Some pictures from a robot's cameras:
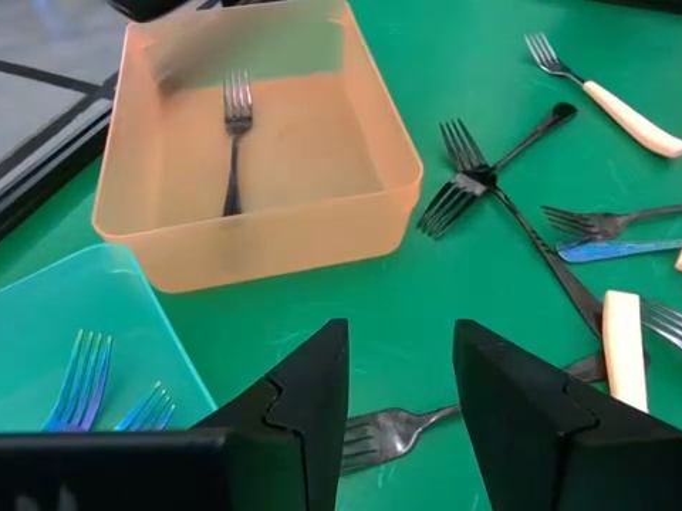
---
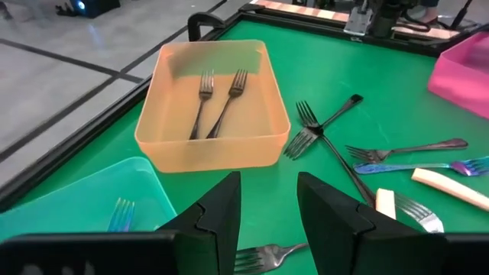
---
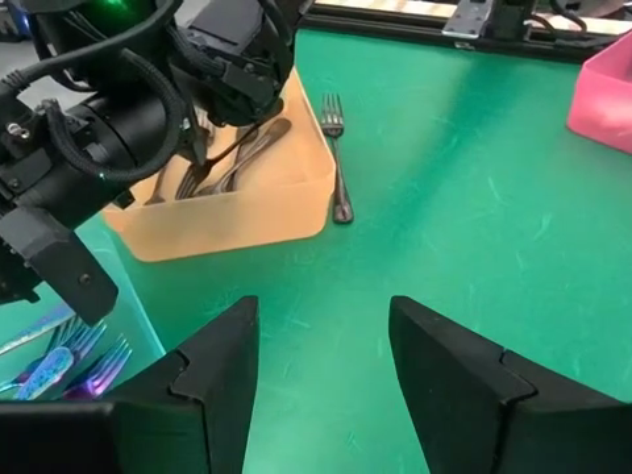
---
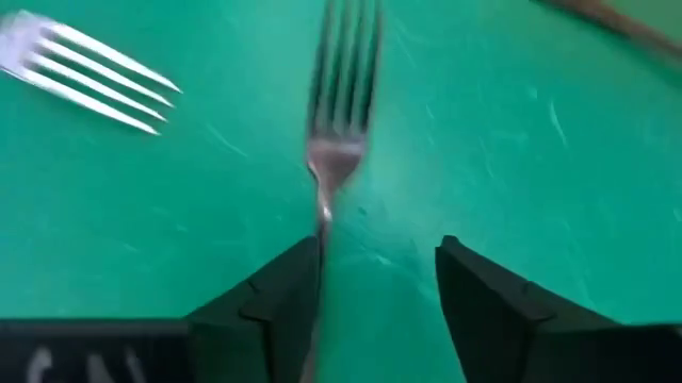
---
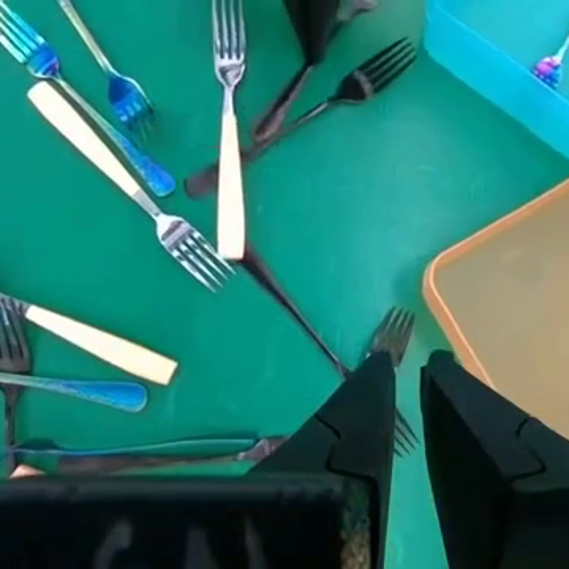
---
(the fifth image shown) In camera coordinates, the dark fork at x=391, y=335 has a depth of 403 millimeters.
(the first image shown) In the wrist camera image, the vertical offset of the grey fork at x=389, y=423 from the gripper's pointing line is 108 millimeters down.
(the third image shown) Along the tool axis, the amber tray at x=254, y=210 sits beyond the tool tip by 222 millimeters.
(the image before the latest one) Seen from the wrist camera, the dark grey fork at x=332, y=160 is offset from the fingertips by 15 millimeters to the left.
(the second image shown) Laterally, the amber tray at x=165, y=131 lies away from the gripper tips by 139 millimeters to the left.
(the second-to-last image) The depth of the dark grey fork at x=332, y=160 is 149 millimeters.
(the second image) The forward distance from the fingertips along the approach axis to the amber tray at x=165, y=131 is 271 millimeters.
